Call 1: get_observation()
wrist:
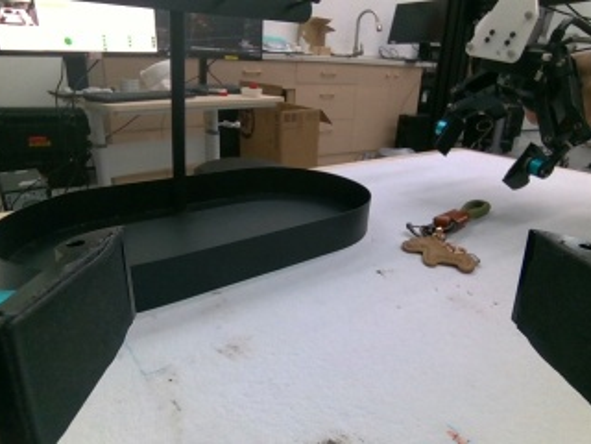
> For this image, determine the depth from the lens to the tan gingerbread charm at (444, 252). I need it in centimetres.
30.9cm
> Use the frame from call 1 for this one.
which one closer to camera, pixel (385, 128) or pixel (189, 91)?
pixel (189, 91)
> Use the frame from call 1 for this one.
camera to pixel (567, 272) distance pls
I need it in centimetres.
7.9cm
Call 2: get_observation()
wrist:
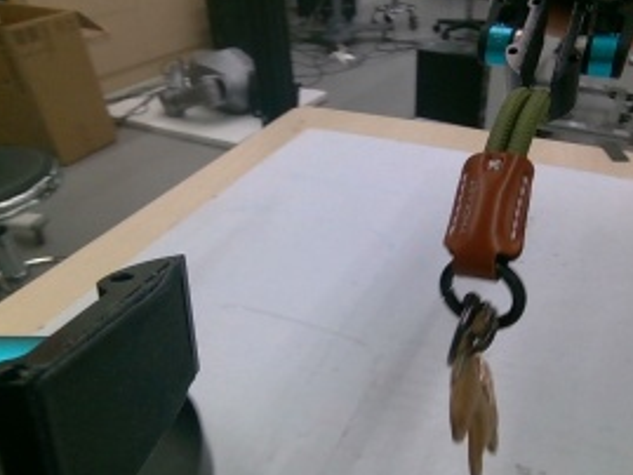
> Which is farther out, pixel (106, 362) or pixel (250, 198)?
pixel (250, 198)
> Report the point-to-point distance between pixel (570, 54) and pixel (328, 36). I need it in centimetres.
365.0cm
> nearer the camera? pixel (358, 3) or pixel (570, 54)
pixel (570, 54)
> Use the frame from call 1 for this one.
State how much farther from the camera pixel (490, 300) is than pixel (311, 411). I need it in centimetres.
8.8cm
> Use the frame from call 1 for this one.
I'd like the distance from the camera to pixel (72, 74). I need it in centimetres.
153.2cm
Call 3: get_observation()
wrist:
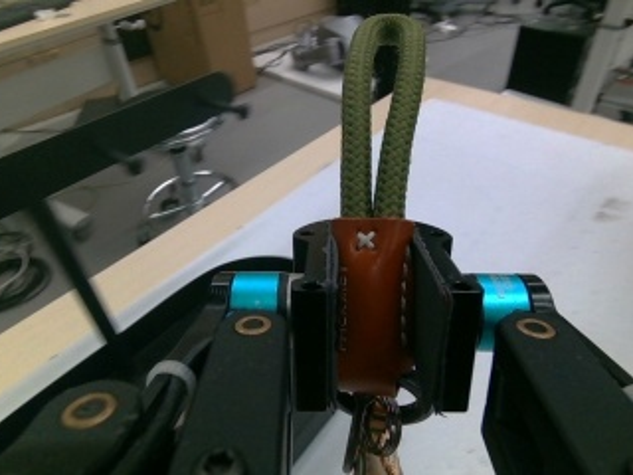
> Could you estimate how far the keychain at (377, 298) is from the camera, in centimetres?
9.0cm
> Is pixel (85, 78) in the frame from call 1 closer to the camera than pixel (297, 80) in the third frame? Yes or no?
yes
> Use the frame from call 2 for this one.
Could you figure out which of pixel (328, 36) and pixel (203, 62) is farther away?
pixel (328, 36)
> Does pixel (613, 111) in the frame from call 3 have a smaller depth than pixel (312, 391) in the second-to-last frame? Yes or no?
no
